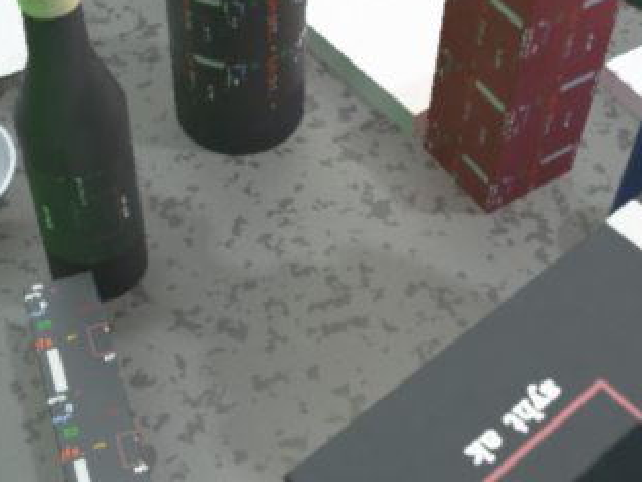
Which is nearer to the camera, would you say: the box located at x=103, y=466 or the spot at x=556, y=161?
the box located at x=103, y=466

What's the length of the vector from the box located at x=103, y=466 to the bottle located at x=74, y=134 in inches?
7 inches

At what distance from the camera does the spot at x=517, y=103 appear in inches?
26 inches

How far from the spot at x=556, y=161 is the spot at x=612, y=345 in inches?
16 inches

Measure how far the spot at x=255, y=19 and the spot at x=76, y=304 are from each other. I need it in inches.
8 inches

